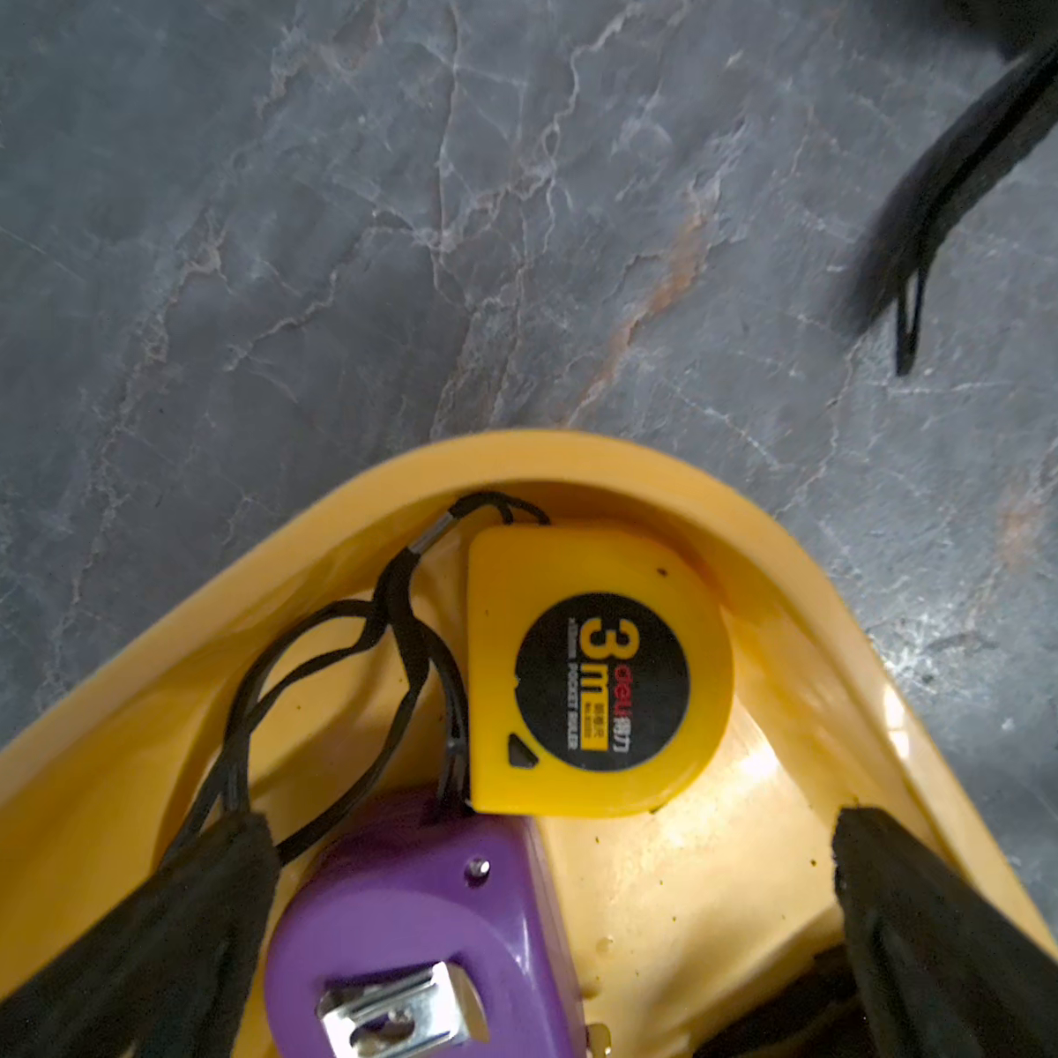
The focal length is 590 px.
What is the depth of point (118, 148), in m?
0.13
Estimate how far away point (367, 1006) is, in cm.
12.6
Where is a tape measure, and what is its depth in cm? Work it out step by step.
Pixel: (601, 659)
Opposite edges: (599, 526), (599, 816)
Span in pixels = 816 - 526 = 290 px
Real span ≈ 5.7 cm
Distance from the camera = focal length × real span / span in pixels = 590 × 5.7 / 290 = 11.6 cm
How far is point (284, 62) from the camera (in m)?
0.13
